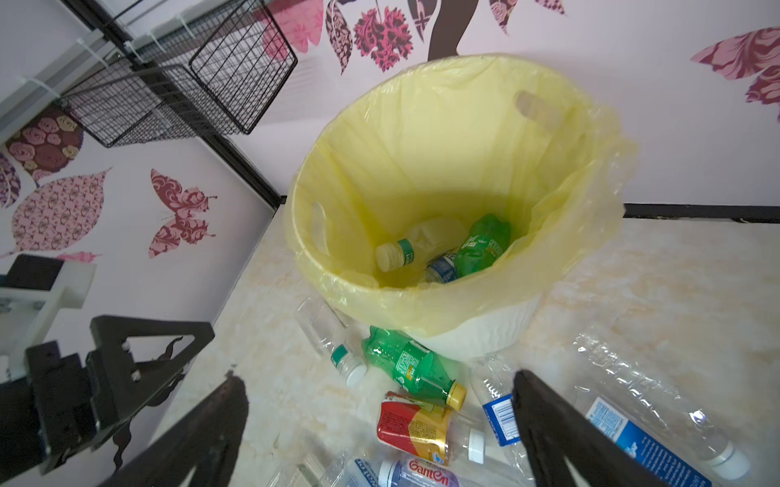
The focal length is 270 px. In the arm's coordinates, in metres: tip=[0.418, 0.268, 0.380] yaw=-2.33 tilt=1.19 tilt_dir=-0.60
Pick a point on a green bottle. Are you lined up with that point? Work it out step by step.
Green bottle: pixel (481, 244)
Spot straight below the gripper: (475, 445)
Offset right in the picture ≈ 0.063 m
Offset up in the picture ≈ 0.206 m
Picture right, in the arm's axes = (cos(yaw), sin(yaw)) = (cos(-2.33), sin(-2.33)) = (-0.688, -0.725)
Picture up, in the arm's axes = (-sin(yaw), cos(yaw)) = (0.725, -0.688)
Move = offset right * picture right + offset up * picture up = 0.063 * (-0.688, -0.725) + 0.206 * (0.725, -0.688) = (0.106, -0.187) m
Goal = tip + move = (0.418, 0.268) + (0.106, -0.187) = (0.524, 0.081) m
Distance to move = sqrt(0.106^2 + (-0.187)^2) = 0.215 m
Lined up (within 0.02 m)? 0.215 >= 0.02, so no
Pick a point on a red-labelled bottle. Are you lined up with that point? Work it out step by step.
Red-labelled bottle: pixel (416, 426)
Spot straight below the gripper: (475, 445)
Offset right in the picture ≈ -0.065 m
Offset up in the picture ≈ 0.019 m
Picture right, in the arm's axes = (cos(yaw), sin(yaw)) = (cos(-2.33), sin(-2.33)) = (-0.688, -0.725)
Picture up, in the arm's axes = (-sin(yaw), cos(yaw)) = (0.725, -0.688)
Move = offset right * picture right + offset up * picture up = -0.065 * (-0.688, -0.725) + 0.019 * (0.725, -0.688) = (0.058, 0.034) m
Goal = tip + move = (0.418, 0.268) + (0.058, 0.034) = (0.476, 0.302) m
Distance to move = sqrt(0.058^2 + 0.034^2) = 0.067 m
Lined up (within 0.02 m)? 0.067 >= 0.02, so no
